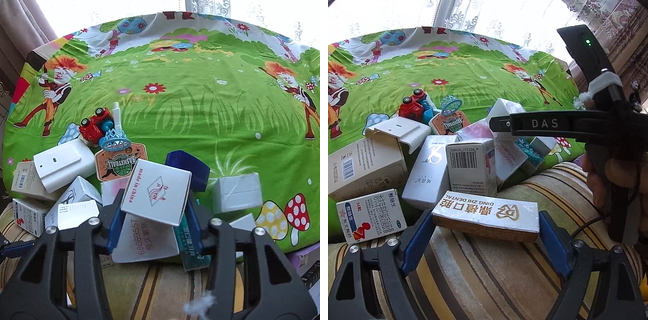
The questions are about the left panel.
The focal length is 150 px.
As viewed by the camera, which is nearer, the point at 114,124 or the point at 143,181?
the point at 143,181

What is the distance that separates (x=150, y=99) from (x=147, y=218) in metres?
0.203

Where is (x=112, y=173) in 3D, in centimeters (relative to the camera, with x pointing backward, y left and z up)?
(-17.8, 5.9, -1.6)

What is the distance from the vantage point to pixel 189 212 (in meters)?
0.095

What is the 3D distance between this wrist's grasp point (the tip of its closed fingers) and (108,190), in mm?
54

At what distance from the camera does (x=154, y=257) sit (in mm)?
119

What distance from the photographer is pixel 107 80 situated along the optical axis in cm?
28.6

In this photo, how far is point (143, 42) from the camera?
35.6 cm

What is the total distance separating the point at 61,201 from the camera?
14.8cm

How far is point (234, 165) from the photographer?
0.176 metres

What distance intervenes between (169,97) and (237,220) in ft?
0.669

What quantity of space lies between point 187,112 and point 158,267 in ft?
0.690

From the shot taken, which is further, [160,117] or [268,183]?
[160,117]

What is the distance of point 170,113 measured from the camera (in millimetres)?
221

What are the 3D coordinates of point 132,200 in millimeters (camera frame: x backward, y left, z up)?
(-95, 18, -26)

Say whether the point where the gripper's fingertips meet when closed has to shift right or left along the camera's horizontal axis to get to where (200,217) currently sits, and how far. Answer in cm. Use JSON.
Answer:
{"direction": "right", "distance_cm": 2.7}

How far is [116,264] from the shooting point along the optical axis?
131mm

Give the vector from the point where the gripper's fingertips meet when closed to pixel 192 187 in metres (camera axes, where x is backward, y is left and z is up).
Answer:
(-0.016, -0.035, 0.003)

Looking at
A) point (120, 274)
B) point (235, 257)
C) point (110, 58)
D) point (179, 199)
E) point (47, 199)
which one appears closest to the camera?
point (235, 257)

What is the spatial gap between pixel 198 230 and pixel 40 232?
0.199m

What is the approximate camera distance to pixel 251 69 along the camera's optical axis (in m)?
0.254

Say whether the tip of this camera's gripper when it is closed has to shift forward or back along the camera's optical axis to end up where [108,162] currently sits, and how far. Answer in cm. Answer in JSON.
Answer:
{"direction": "forward", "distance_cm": 4.9}

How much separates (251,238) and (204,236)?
0.093 feet

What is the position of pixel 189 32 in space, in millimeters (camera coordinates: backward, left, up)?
(-344, -97, 395)

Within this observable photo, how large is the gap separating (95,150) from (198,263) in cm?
19.7

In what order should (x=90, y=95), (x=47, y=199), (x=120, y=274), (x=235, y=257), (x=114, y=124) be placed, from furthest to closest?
(x=90, y=95)
(x=114, y=124)
(x=47, y=199)
(x=120, y=274)
(x=235, y=257)

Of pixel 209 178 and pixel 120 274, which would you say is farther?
pixel 209 178
